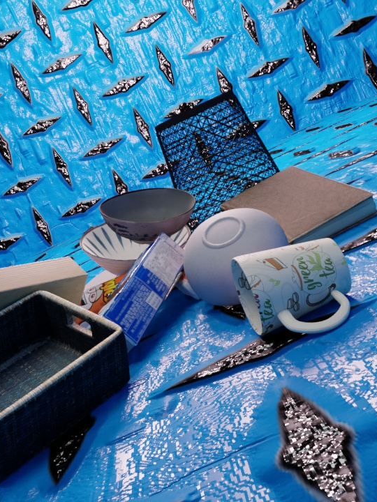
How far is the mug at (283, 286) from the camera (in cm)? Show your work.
Opposite edges: (233, 283), (351, 283)
True size ≈ 11.3 cm
Size in the image = 351 - 233 = 118 px
Focal length ≈ 640 px
Distance = focal length * true size / size in the image = 640 * 11.3 / 118 = 61.3 cm
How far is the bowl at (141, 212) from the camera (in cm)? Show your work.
Opposite edges: (106, 224), (194, 197)
True size ≈ 14.1 cm
Size in the image = sqrt((194 - 106)^2 + (224 - 197)^2) = 92 px
Distance = focal length * true size / size in the image = 640 * 14.1 / 92 = 98.1 cm
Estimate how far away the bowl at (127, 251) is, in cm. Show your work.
Opposite edges: (79, 242), (184, 244)
True size ≈ 16.8 cm
Size in the image = sqrt((184 - 79)^2 + (244 - 242)^2) = 105 px
Distance = focal length * true size / size in the image = 640 * 16.8 / 105 = 102.4 cm
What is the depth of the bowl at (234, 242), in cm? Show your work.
Opposite edges: (262, 211), (193, 297)
True size ≈ 13.5 cm
Size in the image = sqrt((262 - 193)^2 + (297 - 211)^2) = 110 px
Distance = focal length * true size / size in the image = 640 * 13.5 / 110 = 78.5 cm
